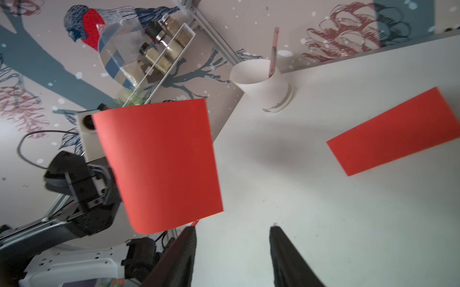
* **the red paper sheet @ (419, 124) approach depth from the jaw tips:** 0.15 m
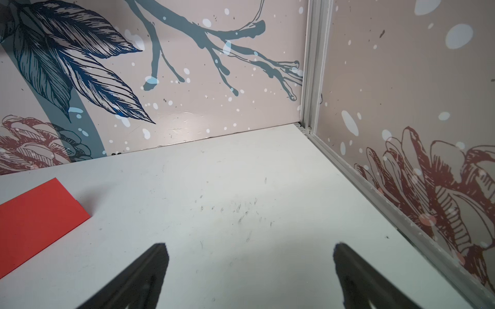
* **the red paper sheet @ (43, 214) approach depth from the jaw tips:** 0.12 m
